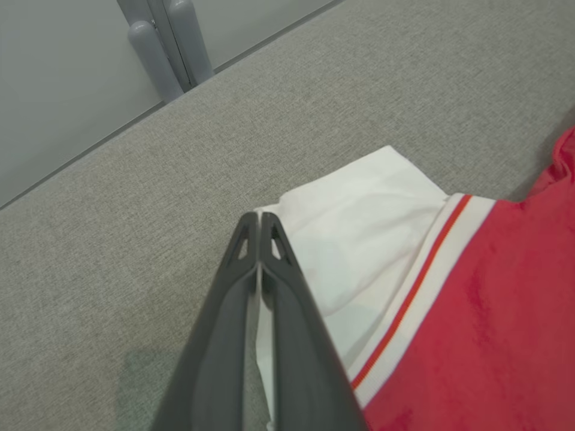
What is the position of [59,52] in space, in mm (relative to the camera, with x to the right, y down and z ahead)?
(-303, -219, 338)

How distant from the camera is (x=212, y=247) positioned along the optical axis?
0.169 meters

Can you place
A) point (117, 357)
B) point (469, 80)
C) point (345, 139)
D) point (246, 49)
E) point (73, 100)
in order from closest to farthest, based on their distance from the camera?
point (117, 357) → point (345, 139) → point (469, 80) → point (73, 100) → point (246, 49)

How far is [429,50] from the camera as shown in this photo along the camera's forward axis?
22.9 centimetres

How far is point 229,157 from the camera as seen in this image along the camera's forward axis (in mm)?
191

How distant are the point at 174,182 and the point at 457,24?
0.258 meters

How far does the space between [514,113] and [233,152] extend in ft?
0.633

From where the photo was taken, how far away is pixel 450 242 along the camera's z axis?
6.73 inches

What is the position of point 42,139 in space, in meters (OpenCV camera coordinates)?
(-0.403, -0.125, 0.422)

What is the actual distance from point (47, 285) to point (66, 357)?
0.045 meters

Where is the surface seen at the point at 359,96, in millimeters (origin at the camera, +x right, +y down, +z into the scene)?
(50, -85, 210)

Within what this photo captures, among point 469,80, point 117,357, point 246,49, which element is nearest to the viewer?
point 117,357

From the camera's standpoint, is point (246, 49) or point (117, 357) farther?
point (246, 49)

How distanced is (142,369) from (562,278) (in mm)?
225

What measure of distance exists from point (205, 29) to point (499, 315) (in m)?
0.534

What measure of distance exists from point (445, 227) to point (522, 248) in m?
0.041

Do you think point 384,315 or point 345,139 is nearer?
point 384,315

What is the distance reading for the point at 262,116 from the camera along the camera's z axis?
0.205 metres

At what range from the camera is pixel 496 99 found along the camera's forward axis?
21.4cm

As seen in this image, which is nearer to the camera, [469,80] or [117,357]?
[117,357]

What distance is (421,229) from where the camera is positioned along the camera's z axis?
0.598 feet

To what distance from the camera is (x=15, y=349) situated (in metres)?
0.146

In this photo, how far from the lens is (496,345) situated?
15.5 centimetres
